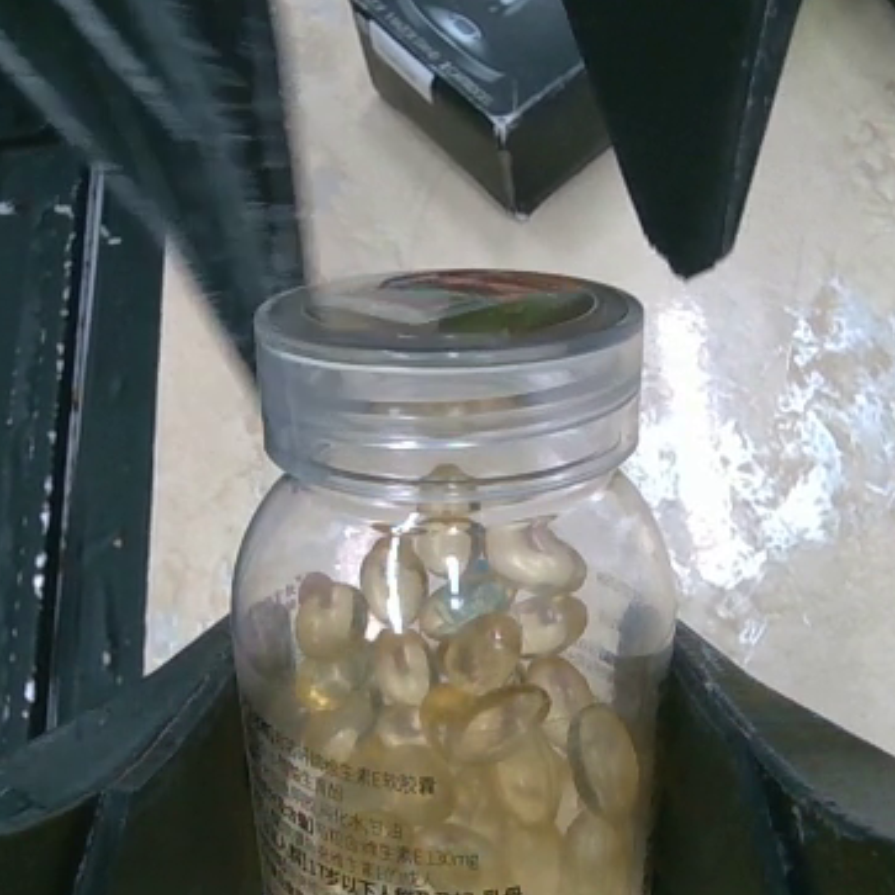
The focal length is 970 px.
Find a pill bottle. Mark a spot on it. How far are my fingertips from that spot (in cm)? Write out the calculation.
Where the fingertips would meet: at (459, 622), depth ≈ 14.9 cm
Pill bottle: at (457, 575), depth ≈ 9.1 cm
Forward = object depth − fingertip depth = 9.1 − 14.9 = -5.8 cm
Right of the fingertips ≈ 0.0 cm
Down from the fingertips ≈ -1.1 cm
Straight-line distance = √(forward² + right² + down²) = √((-5.8)² + 0.0² + (-1.1)²) = 5.9 cm
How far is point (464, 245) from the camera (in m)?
0.393
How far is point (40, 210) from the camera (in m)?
0.428
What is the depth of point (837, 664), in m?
0.317
